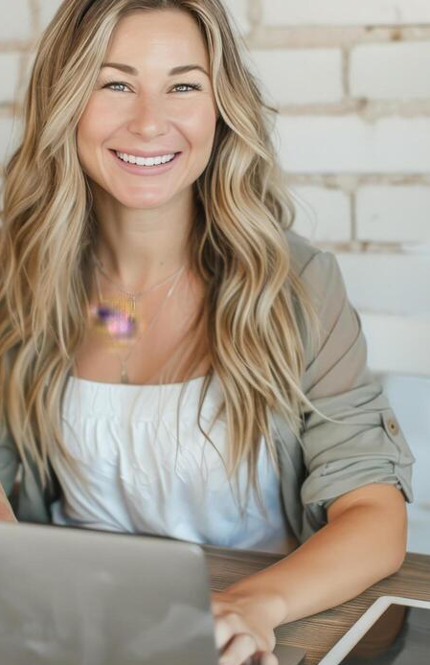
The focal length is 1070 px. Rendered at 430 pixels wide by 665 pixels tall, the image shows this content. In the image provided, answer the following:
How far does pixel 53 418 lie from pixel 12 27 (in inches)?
31.8

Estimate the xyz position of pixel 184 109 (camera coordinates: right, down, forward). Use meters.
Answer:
(-0.04, -0.29, 1.40)

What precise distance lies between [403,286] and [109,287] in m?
0.52

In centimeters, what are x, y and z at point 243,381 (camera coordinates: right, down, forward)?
(4, 6, 140)

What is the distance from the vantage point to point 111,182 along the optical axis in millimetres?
1436

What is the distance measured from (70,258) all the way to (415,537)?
798mm

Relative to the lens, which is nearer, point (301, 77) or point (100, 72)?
point (100, 72)

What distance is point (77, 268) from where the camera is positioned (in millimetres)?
1557

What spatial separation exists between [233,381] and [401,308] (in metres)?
0.50

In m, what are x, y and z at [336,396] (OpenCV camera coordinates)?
(0.16, 0.08, 1.40)

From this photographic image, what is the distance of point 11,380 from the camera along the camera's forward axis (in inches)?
59.0

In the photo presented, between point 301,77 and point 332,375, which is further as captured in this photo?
point 301,77

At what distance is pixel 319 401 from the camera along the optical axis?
140 cm

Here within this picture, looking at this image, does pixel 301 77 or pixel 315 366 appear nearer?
pixel 315 366

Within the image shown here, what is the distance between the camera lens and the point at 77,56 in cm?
137

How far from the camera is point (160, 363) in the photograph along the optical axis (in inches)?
58.5

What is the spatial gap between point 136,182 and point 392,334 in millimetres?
605

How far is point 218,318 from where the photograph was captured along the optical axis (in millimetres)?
1446

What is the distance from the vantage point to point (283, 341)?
4.67 feet

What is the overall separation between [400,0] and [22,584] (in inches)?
47.4

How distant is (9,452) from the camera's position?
155 cm
